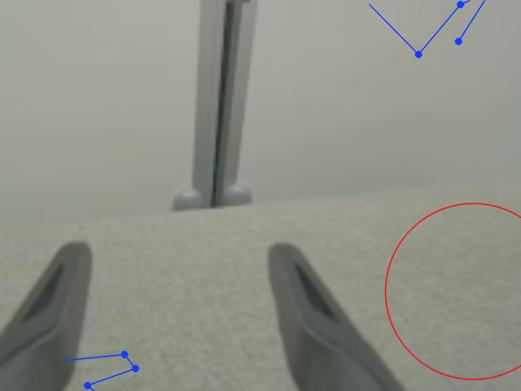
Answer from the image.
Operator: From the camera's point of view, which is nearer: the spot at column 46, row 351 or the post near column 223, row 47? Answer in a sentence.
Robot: That's the spot at column 46, row 351.
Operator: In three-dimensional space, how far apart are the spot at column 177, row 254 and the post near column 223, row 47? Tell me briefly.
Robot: Best guess: 39.1 cm.
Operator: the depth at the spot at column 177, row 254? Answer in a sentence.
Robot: I'd estimate 24.8 cm.
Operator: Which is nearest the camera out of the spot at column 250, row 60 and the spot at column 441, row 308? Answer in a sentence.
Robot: The spot at column 441, row 308 is closer.
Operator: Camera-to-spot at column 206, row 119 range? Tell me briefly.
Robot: Estimated at 59.1 cm.
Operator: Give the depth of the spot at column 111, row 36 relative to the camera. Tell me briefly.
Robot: 50.3 cm from the camera.
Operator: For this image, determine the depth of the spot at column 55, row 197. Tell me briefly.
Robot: 55.2 cm.
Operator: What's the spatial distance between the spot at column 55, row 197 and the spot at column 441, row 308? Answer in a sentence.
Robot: It comes to 47.3 cm.
